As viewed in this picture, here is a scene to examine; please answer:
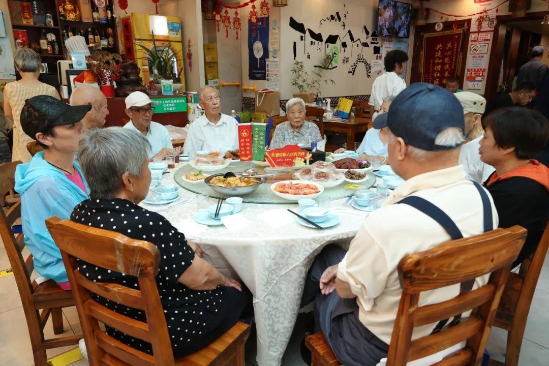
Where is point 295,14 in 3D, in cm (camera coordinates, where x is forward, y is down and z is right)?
(588, -277, 34)

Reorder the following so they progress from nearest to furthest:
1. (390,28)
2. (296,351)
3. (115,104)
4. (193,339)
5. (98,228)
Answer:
(98,228), (193,339), (296,351), (115,104), (390,28)

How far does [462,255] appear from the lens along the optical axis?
858 millimetres

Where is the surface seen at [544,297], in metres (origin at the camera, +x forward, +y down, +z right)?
(2.42, 0.78, 1.83)

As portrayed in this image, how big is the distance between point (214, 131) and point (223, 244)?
2080mm

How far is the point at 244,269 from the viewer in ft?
4.83

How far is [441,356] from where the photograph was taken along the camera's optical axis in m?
1.09

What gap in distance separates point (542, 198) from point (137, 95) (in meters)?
2.75

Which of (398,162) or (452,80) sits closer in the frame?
(398,162)

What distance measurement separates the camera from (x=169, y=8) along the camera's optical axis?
614 centimetres

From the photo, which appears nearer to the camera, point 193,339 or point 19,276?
point 193,339

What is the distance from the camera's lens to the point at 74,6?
5.60m

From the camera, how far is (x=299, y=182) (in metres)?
1.98

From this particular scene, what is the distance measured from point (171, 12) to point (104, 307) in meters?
6.10

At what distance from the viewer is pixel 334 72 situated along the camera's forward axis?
6.69m

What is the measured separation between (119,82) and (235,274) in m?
3.01

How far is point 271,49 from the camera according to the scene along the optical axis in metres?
5.93

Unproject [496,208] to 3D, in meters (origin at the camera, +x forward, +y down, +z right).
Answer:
(1.46, 0.10, 0.91)

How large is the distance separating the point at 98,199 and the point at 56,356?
4.38 ft

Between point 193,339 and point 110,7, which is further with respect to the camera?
point 110,7

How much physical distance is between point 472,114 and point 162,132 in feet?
8.21

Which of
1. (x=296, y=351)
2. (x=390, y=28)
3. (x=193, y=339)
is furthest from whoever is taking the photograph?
(x=390, y=28)

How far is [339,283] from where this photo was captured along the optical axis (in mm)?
1141
